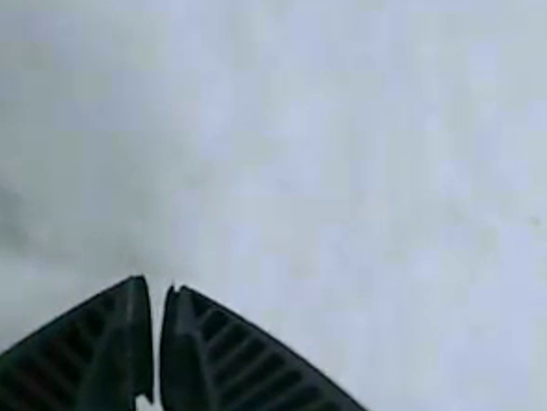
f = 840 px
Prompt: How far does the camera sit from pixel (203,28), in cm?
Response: The depth is 11.8 cm.

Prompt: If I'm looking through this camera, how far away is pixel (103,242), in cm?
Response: Approximately 12.9 cm.

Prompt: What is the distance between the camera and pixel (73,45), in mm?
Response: 117 mm from the camera.

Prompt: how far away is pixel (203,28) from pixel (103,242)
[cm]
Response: ~3.7 cm

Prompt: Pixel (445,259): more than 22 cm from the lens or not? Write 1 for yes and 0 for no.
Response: 0

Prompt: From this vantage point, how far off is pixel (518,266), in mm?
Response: Around 138 mm.

